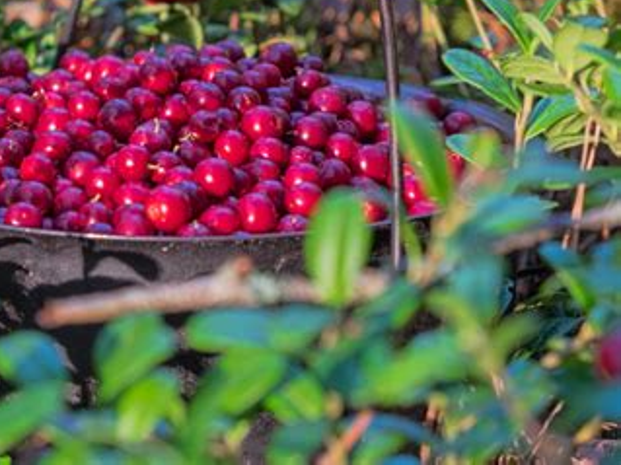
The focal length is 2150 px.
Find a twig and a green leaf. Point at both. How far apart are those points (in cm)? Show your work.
Twig: at (197, 296), depth ≈ 37.6 cm
Green leaf: at (337, 246), depth ≈ 36.7 cm
Gap across the image ≈ 2.5 cm
Depth gap = 37.6 - 36.7 = 0.9 cm
Total distance = √(gap across the image² + depth gap²) = √(2.5² + 0.9²) = 2.7 cm
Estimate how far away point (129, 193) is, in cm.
54.8
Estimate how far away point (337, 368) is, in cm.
35.7
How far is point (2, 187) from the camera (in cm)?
55.8
